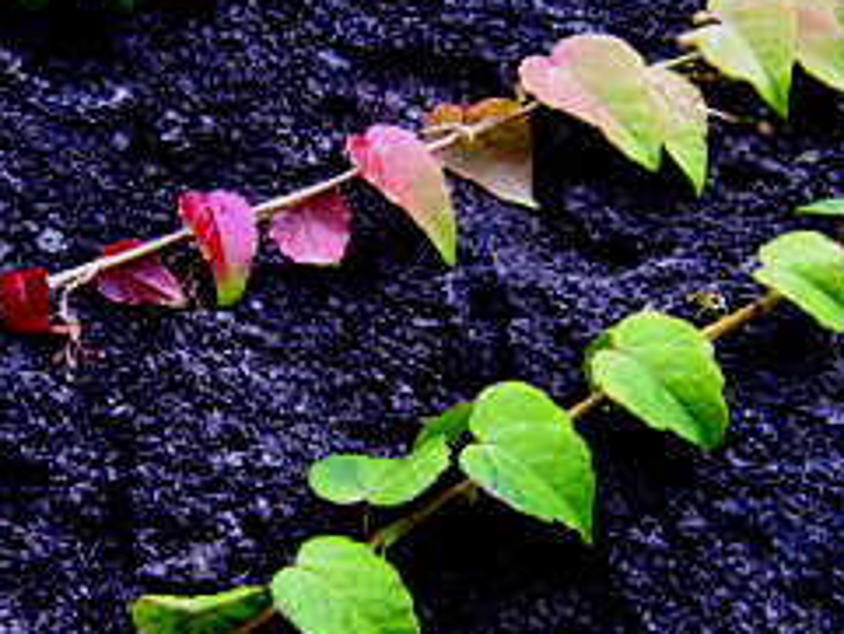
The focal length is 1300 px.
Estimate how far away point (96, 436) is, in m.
0.293
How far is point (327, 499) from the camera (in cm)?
27.9
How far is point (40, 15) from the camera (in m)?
0.340
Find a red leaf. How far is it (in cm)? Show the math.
Position in the image: (407, 180)
Endpoints: (369, 131), (453, 264)
Span in pixels = sqrt((453 - 369)^2 + (264 - 131)^2) = 157 px
Physical span: about 3.7 cm
Depth = focal length * physical span / span in pixels = 1300 * 3.7 / 157 = 30.6 cm
